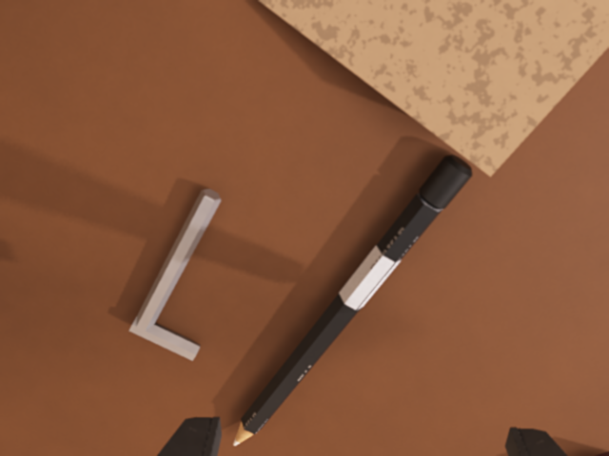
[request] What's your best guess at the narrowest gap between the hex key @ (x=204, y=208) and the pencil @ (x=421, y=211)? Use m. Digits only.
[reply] 0.02
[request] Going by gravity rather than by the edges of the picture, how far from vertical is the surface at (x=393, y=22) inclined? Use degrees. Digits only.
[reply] 73
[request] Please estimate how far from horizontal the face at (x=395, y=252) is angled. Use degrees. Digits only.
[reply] 1
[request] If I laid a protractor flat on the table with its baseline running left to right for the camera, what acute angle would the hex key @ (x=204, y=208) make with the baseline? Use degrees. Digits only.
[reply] 61
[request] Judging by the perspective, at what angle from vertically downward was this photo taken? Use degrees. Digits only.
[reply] 30
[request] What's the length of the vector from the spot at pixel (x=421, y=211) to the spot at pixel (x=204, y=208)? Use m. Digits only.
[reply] 0.05
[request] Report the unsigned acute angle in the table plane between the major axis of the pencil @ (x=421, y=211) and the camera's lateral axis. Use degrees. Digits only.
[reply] 60
